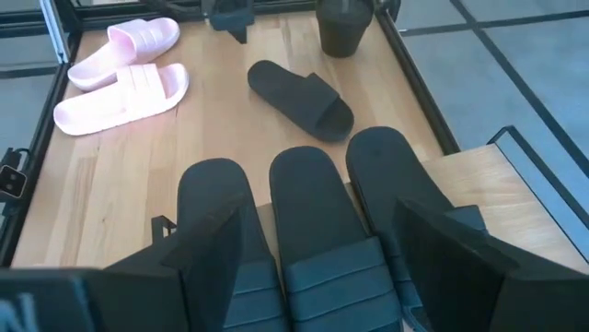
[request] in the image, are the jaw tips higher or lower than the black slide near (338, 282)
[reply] higher
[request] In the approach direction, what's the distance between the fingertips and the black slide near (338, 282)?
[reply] 7.1 centimetres
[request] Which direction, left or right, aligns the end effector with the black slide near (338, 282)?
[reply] right
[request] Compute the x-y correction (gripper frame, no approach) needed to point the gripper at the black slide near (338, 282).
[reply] right by 1.9 centimetres, down by 9.5 centimetres
